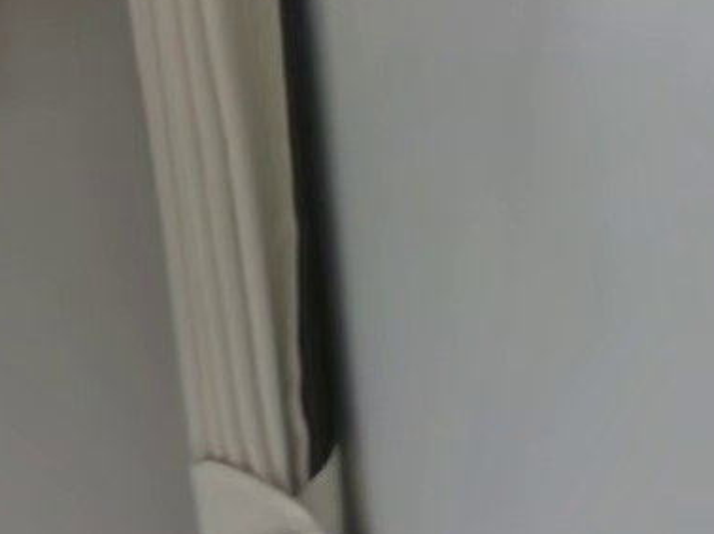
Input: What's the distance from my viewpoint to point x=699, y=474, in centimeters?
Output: About 58.3 cm.
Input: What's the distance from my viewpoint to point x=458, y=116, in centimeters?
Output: About 84.1 cm.
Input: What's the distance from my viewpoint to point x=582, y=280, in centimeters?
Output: About 68.6 cm.
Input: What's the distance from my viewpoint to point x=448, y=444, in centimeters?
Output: About 92.8 cm.
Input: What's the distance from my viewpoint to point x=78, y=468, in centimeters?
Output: About 151.4 cm.
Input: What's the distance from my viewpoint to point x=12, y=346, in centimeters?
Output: About 149.2 cm.
